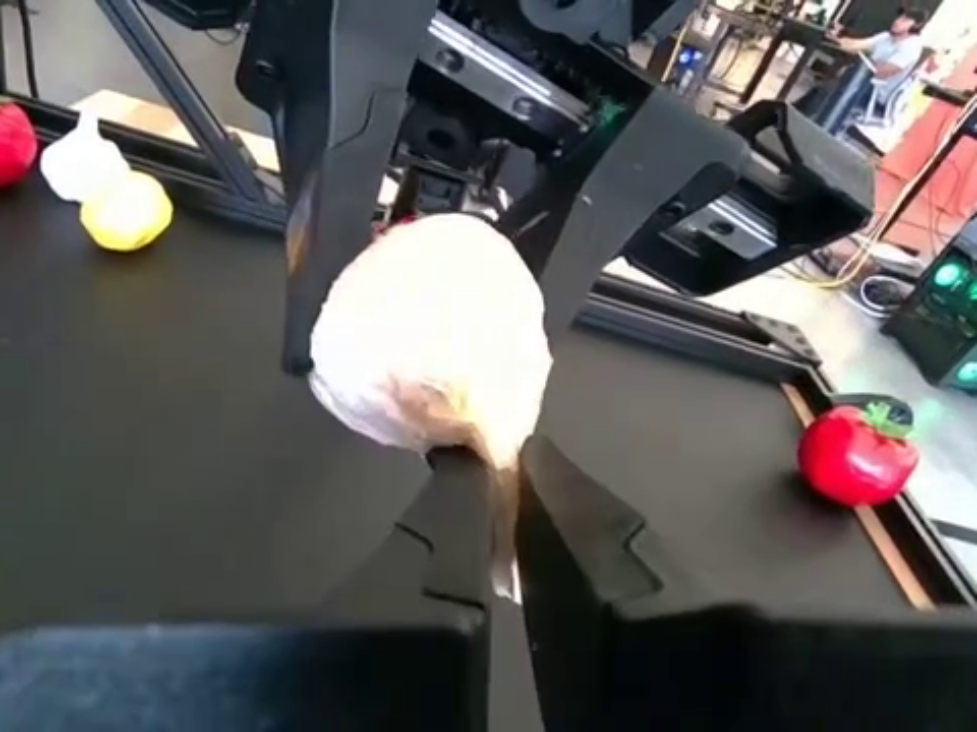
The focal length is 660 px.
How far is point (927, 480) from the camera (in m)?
2.186
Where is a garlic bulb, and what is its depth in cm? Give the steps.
Location: (82, 161)
Edge pixels: (46, 181), (107, 140)
Size in pixels = √((107 − 46)² + (181 − 140)²) = 73 px
Physical size ≈ 5.3 cm
Distance = focal length × physical size / size in pixels = 660 × 5.3 / 73 = 47.9 cm
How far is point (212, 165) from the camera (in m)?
0.565
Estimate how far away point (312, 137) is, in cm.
13.4
